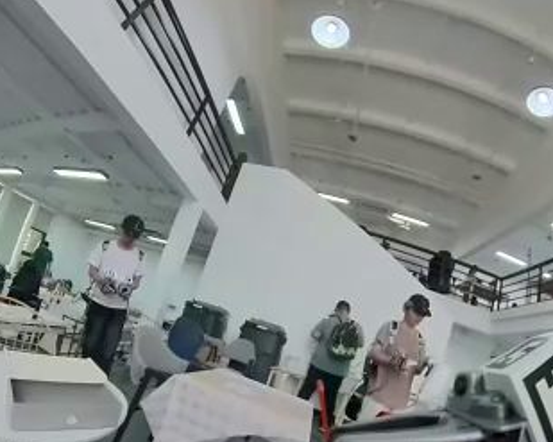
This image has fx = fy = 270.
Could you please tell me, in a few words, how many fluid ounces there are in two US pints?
32 US fluid ounces
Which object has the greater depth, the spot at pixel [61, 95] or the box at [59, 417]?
the spot at pixel [61, 95]
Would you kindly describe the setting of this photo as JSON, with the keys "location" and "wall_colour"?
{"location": "large indoor hall with an upper level", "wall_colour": "white"}
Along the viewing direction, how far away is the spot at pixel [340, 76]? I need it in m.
5.58 meters
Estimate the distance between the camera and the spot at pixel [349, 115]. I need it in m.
6.25 meters
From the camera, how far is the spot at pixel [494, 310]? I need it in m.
4.94 meters
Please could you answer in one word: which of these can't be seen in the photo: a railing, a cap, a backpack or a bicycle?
Bicycle
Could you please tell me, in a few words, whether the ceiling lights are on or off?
They are on
